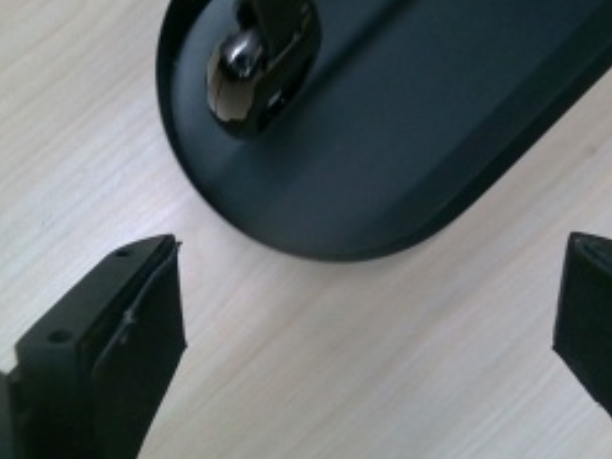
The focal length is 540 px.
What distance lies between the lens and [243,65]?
161 mm

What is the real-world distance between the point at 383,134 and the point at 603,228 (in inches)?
4.71

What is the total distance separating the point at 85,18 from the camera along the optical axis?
0.797 ft

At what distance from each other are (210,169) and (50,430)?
0.621 ft

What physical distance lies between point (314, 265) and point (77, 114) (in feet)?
0.418

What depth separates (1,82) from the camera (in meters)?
0.241

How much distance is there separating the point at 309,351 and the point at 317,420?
0.034 meters

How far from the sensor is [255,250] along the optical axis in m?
0.250

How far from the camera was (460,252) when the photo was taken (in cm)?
25.7

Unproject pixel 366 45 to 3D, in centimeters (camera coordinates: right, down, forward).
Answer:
(2.8, -8.6, 25.0)

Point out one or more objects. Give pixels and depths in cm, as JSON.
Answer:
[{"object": "tray", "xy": [487, 136], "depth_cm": 25.6}]

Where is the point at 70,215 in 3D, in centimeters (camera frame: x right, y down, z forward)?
(-10.6, -0.6, 24.4)

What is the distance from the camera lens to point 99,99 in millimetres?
244

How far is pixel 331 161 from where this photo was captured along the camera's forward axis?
0.252 meters

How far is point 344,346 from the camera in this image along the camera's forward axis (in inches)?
10.01
